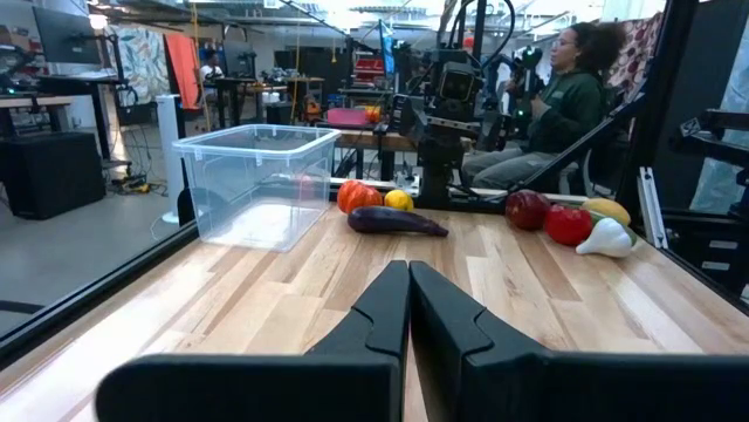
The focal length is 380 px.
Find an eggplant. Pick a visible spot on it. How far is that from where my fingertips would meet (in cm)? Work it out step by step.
Where the fingertips would meet: at (412, 280), depth ≈ 11.0 cm
Eggplant: at (370, 218), depth ≈ 61.8 cm
Forward = object depth - fingertip depth = 61.8 - 11.0 = 50.8 cm
Right of the fingertips ≈ -2.1 cm
Down from the fingertips ≈ -1.2 cm
Straight-line distance = √(forward² + right² + down²) = √(50.8² + (-2.1)² + (-1.2)²) = 50.9 cm
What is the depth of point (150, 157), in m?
4.25
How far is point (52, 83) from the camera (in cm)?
333.4
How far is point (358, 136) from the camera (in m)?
1.78
